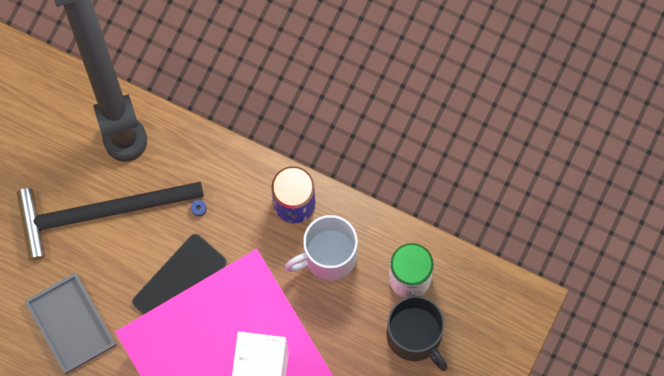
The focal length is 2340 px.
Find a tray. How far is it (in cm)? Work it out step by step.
Pixel: (70, 323)
Edges: (49, 286), (90, 359)
Size in pixels = sqrt((90 - 49)^2 + (359 - 286)^2) = 84 px
Actual size: about 13.4 cm
Depth = focal length * actual size / size in pixels = 2340 * 13.4 / 84 = 373.3 cm
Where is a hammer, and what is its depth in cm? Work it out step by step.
Pixel: (92, 211)
Edges: (23, 225), (203, 192)
Size in pixels = sqrt((203 - 23)^2 + (225 - 192)^2) = 183 px
Actual size: about 28.6 cm
Depth = focal length * actual size / size in pixels = 2340 * 28.6 / 183 = 365.7 cm
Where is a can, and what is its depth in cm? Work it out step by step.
Pixel: (410, 270)
Edges: (389, 270), (432, 270)
Size in pixels = 432 - 389 = 43 px
Actual size: about 6.5 cm
Depth = focal length * actual size / size in pixels = 2340 * 6.5 / 43 = 353.7 cm
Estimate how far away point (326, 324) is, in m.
3.648
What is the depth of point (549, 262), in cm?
452.3
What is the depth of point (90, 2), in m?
3.287
